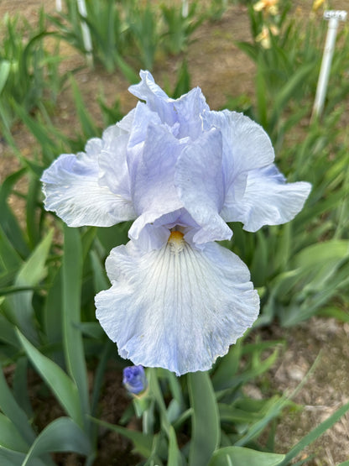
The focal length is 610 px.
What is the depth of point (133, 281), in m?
0.34
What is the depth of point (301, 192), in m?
0.38
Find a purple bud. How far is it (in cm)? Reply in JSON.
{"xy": [134, 379], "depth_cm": 36.8}
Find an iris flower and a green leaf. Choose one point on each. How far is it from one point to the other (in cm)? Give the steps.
Iris flower: at (175, 222), depth ≈ 34.4 cm
Green leaf: at (73, 312), depth ≈ 40.5 cm
Offset in the image plane ≈ 8.9 cm
Depth offset = 40.5 - 34.4 = 6.1 cm
Distance = √(offset in the image plane² + depth offset²) = √(8.9² + 6.1²) = 10.8 cm
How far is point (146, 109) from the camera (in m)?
0.33
